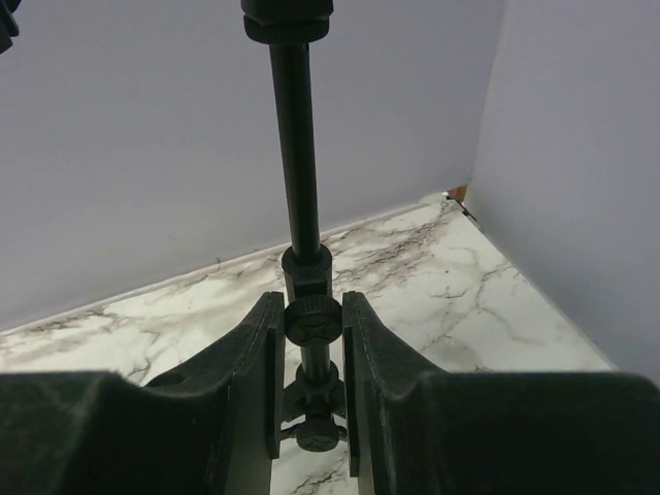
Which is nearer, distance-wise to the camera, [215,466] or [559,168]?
[215,466]

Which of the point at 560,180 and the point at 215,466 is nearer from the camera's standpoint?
the point at 215,466

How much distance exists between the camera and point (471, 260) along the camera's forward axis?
1.196 ft

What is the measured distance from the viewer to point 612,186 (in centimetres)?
29.0

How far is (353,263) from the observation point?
14.55 inches

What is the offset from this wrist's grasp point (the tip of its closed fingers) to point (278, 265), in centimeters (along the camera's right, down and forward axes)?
(-4.3, -0.5, 22.3)

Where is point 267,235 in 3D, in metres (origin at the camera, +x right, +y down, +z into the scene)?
(-0.063, -0.014, 0.390)

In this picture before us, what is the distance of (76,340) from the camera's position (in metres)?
0.326

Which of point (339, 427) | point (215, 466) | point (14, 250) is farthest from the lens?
point (14, 250)

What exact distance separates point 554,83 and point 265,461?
336mm

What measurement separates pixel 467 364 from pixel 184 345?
21.7 cm

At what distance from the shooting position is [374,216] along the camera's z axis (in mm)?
413

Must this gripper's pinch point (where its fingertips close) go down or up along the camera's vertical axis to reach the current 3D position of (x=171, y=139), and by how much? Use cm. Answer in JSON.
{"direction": "up", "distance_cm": 10.1}

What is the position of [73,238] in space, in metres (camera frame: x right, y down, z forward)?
(-0.205, -0.009, 0.317)

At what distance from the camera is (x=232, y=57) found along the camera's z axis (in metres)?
0.276

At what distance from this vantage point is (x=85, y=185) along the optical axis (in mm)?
294

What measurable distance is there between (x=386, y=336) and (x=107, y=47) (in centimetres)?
25.7

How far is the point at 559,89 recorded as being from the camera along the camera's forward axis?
0.308 meters

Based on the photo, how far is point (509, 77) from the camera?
1.149 ft

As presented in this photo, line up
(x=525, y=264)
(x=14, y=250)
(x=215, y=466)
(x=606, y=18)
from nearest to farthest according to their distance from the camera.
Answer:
(x=215, y=466), (x=606, y=18), (x=14, y=250), (x=525, y=264)

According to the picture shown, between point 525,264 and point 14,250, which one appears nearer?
point 14,250

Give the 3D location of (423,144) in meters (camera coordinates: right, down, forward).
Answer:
(0.088, -0.102, 0.393)

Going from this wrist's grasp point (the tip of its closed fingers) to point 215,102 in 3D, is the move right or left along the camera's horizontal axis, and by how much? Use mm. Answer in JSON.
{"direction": "left", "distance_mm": 79}

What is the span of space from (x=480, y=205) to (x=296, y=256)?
1.128 feet

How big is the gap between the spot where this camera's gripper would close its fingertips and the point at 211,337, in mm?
201

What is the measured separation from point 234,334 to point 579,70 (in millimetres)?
313

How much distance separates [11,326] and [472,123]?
18.06 inches
